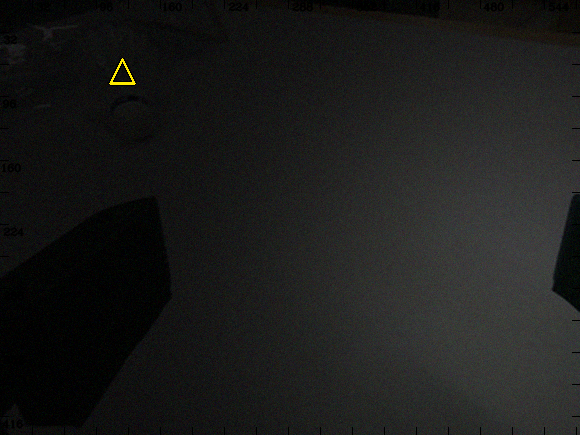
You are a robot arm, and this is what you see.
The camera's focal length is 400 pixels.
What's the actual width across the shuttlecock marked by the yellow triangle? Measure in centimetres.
5.6 centimetres
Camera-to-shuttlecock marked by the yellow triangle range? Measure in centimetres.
27.5 centimetres
